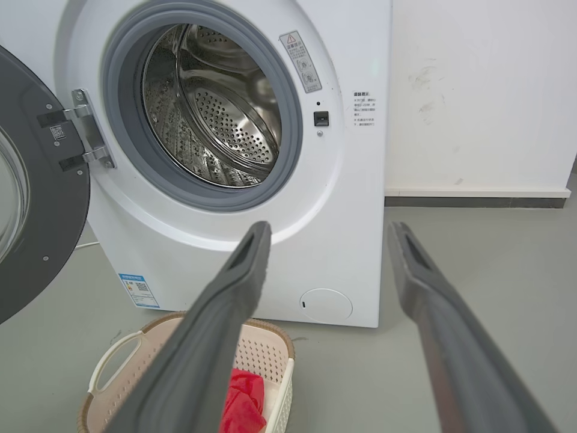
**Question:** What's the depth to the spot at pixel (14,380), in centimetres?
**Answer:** 70.3 centimetres

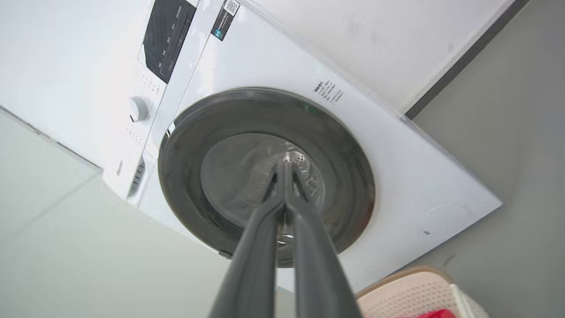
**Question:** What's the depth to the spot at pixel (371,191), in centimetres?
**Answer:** 44.0 centimetres

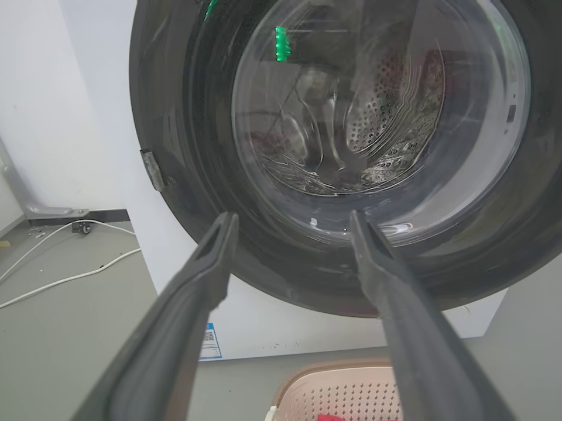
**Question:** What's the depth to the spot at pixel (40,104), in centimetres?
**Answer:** 86.9 centimetres

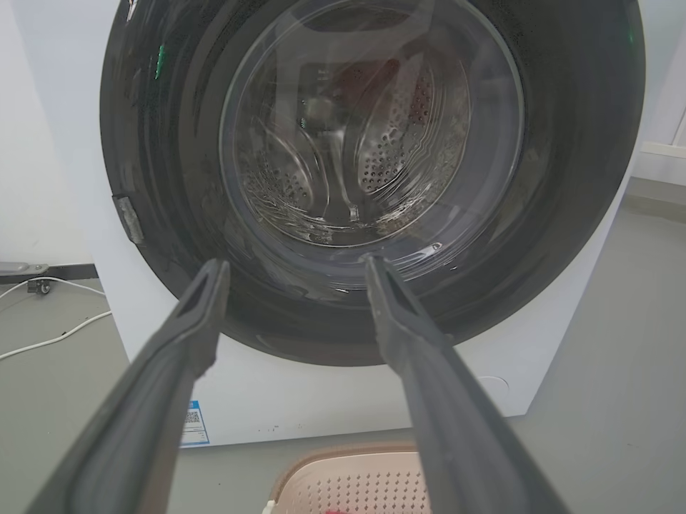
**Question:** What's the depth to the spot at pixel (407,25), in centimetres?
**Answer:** 31.5 centimetres

